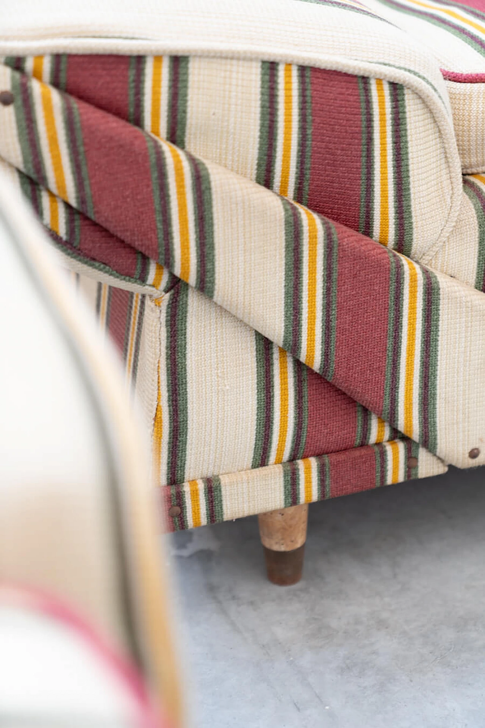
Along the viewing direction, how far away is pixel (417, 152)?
120.0 cm.
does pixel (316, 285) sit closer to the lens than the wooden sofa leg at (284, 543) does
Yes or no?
Yes.
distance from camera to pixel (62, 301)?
67.8 cm.
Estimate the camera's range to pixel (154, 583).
63.9 cm.
